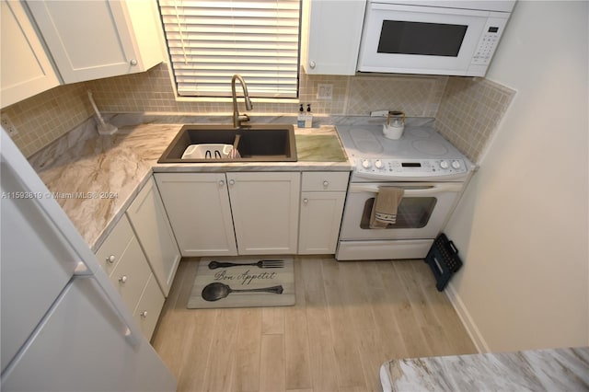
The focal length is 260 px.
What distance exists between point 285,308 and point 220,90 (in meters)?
1.58

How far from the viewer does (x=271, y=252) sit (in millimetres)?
1969

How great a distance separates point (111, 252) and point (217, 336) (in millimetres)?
859

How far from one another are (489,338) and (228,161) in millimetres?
1808

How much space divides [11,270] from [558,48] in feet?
6.36

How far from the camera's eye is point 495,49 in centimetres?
143

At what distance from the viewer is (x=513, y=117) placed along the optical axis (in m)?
1.35

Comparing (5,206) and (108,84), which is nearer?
(5,206)

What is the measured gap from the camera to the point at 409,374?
57cm

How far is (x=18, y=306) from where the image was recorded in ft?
1.67

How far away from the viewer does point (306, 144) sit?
1722 mm

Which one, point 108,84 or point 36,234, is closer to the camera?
point 36,234

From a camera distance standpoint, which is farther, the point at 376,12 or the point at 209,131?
the point at 209,131

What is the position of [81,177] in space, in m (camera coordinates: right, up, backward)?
(-1.09, 0.10, -1.34)

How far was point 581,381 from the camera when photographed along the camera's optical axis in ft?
1.97

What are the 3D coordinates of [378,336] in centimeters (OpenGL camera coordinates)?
(52, -87, -163)

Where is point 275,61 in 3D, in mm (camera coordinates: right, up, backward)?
(-128, 914, -1778)

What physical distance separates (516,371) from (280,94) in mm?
1828

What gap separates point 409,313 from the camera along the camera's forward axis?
1.76 meters

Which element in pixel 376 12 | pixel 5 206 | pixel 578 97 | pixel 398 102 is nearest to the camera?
pixel 5 206

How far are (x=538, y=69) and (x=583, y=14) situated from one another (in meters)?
0.22

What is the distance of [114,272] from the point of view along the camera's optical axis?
44.1 inches

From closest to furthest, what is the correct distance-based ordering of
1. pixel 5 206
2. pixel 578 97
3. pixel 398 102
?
1. pixel 5 206
2. pixel 578 97
3. pixel 398 102
